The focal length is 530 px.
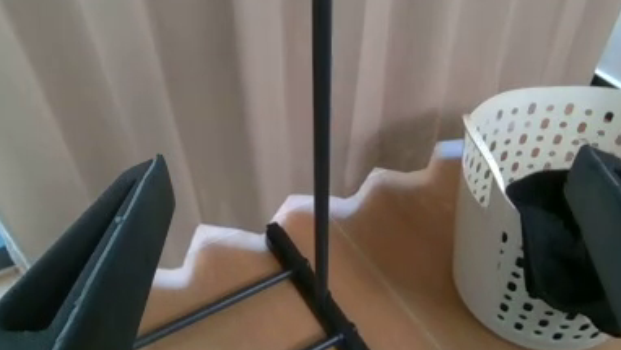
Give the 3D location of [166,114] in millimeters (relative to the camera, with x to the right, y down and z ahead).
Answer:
(-232, -96, 869)

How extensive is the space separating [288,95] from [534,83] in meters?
0.666

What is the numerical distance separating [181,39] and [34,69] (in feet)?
0.654

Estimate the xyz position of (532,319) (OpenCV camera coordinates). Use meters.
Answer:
(0.353, 0.231, 0.819)

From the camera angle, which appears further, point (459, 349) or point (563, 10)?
point (563, 10)

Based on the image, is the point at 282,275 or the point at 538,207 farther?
the point at 282,275

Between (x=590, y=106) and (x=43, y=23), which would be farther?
(x=590, y=106)

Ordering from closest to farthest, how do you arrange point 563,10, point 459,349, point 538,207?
point 538,207
point 459,349
point 563,10

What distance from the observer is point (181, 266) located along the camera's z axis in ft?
3.316

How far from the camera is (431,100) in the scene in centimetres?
108.5

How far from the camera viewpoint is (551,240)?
0.655 meters

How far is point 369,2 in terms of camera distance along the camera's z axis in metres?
0.860

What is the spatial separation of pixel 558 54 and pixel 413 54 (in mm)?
481

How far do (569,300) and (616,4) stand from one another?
3.027 feet

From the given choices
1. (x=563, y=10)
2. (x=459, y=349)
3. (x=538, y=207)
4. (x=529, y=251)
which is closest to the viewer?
(x=529, y=251)

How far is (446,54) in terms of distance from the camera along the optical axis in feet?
3.360

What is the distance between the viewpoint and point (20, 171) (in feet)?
2.449

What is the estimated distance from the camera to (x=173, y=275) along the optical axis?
3.412 ft

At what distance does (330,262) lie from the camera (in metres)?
1.060

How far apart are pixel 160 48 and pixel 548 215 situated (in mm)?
600

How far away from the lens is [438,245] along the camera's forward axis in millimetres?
1086

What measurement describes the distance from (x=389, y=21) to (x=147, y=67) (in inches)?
16.87

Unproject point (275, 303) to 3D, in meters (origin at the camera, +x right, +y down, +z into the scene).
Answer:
(-0.065, 0.241, 0.989)
